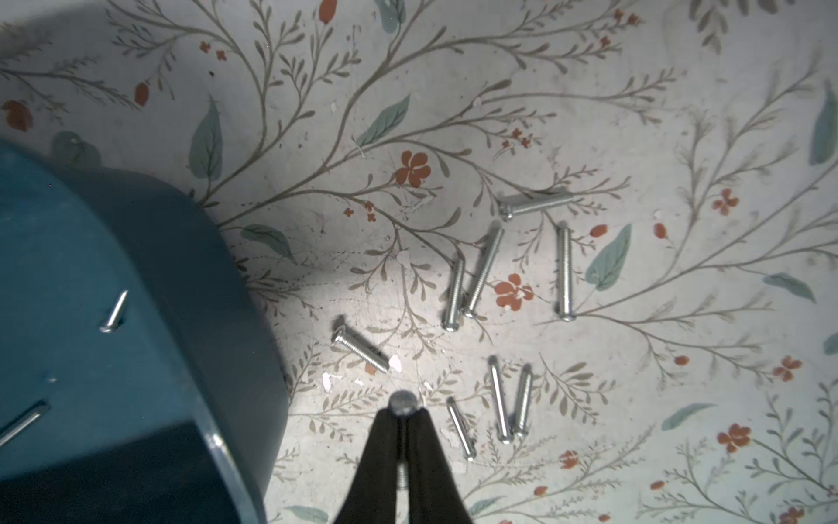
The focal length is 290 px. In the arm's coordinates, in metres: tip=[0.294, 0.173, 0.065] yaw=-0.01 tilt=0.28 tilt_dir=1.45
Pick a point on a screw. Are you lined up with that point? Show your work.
Screw: at (469, 310)
Going straight down, the gripper lands at: (404, 338)
Offset right in the image: about 0.032 m
Offset up in the image: about 0.016 m
Image right, in the arm's axes = (cos(yaw), sin(yaw)) = (cos(-0.01), sin(-0.01)) = (1.000, -0.010)
Image up, in the arm's axes = (-sin(yaw), cos(yaw)) = (0.010, 1.000)
Move = offset right * image right + offset up * image up = 0.032 * (1.000, -0.010) + 0.016 * (0.010, 1.000) = (0.032, 0.016) m
Goal = tip + move = (0.294, 0.173) + (0.032, 0.016) = (0.326, 0.189) m
Length of the move = sqrt(0.032^2 + 0.016^2) = 0.036 m
Lined up (within 0.02 m)? 0.036 >= 0.02, so no
